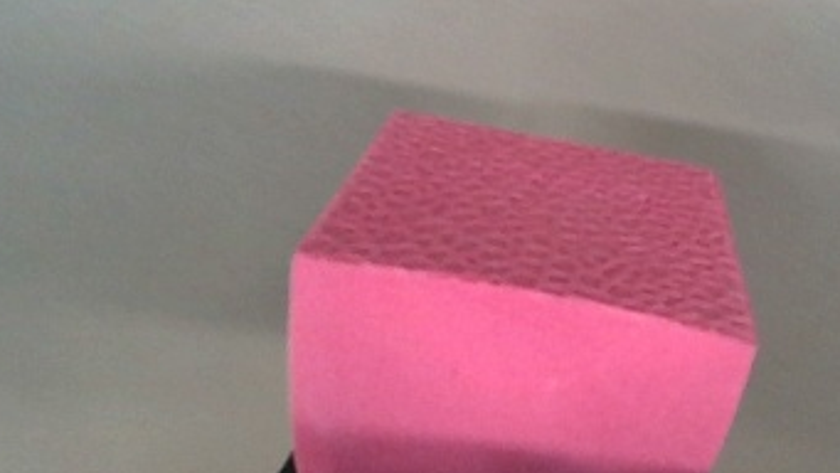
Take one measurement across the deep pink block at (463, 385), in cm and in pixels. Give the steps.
True size ≈ 5.6 cm
Edge pixels: (291, 353), (722, 435)
Size in pixels = √((722 - 291)² + (435 - 353)²) = 439 px
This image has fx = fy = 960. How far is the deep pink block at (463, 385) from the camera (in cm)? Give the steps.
Depth = focal length × true size / size in pixels = 960 × 5.6 / 439 = 12.2 cm
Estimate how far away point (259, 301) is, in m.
0.262
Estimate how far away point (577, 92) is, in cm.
24.9
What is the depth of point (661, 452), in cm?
12.4
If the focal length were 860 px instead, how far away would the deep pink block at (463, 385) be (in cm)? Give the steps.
Depth = focal length × true size / size in pixels = 860 × 5.6 / 439 = 11.0 cm
